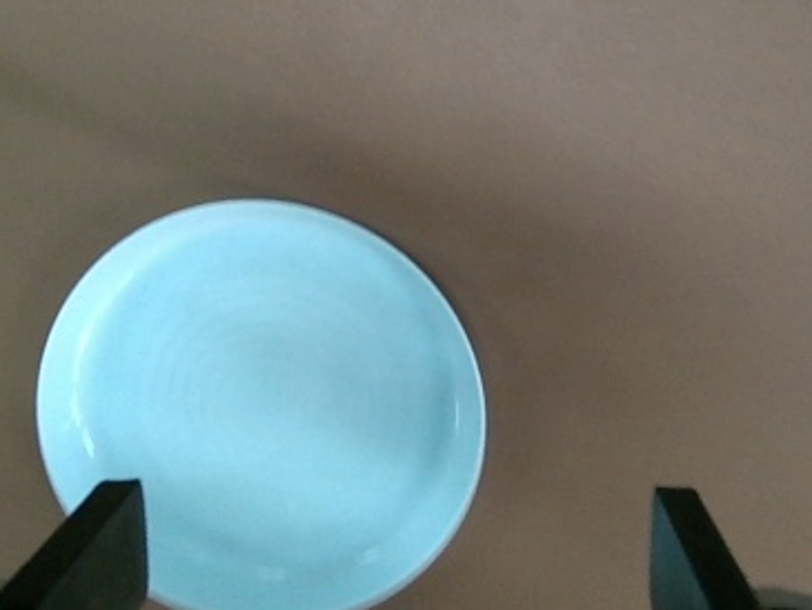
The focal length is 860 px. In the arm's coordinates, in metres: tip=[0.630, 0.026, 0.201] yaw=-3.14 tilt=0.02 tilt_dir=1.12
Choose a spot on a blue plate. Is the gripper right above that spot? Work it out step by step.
Blue plate: at (252, 359)
Spot straight below the gripper: (436, 276)
Error right in the image ≈ -0.079 m
Error up in the image ≈ -0.035 m
Image right, in the arm's axes = (cos(yaw), sin(yaw)) = (cos(-3.14), sin(-3.14)) = (-1.000, -0.002)
Image up, in the arm's axes = (-sin(yaw), cos(yaw)) = (0.002, -1.000)
Move = error right * image right + error up * image up = -0.079 * (-1.000, -0.002) + (-0.035) * (0.002, -1.000) = (0.079, 0.035) m
New position = tip + move = (0.630, 0.026) + (0.079, 0.035) = (0.709, 0.061) m
Distance to move = sqrt(0.079^2 + 0.035^2) = 0.086 m
Lined up (within 0.02 m)? 0.086 >= 0.02, so no
